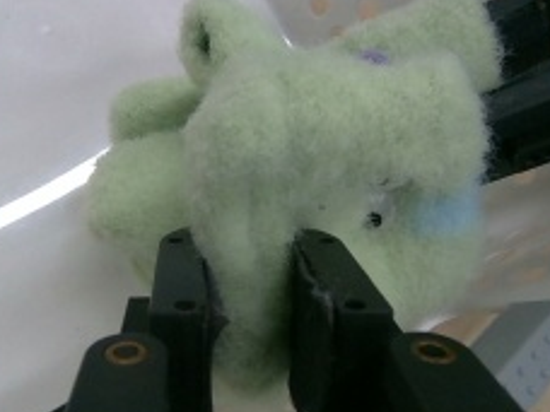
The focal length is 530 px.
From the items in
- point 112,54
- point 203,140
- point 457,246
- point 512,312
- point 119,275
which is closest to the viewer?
point 203,140

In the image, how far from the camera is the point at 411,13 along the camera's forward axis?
11.4 centimetres

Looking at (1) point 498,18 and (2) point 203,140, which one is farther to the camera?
(1) point 498,18

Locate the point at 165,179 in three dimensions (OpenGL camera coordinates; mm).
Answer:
(-22, 5, -101)

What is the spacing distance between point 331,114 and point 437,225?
33 mm

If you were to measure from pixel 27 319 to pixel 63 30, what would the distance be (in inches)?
3.95

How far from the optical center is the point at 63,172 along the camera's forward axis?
16.1 cm

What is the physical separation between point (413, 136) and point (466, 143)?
0.034 ft

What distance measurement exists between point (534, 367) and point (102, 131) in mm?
139

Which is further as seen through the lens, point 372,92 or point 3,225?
point 3,225

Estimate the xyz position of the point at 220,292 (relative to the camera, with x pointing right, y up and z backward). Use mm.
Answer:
(-10, -15, -90)

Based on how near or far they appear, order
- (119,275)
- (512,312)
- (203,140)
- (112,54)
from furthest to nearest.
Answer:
(112,54), (119,275), (512,312), (203,140)

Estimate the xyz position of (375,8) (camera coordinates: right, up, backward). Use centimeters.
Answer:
(3.5, 7.1, -19.7)

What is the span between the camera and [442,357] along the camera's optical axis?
2.69 inches

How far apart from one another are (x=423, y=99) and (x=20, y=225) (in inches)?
4.62

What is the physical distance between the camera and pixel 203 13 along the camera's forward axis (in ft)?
0.316

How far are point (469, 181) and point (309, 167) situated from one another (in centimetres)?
3.2

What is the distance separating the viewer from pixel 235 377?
0.306 feet

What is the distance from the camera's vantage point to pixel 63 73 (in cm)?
17.1

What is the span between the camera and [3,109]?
0.514 ft

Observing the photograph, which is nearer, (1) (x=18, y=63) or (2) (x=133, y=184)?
(2) (x=133, y=184)

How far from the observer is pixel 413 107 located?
9.4 cm

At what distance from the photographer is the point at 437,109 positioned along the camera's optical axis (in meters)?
0.095
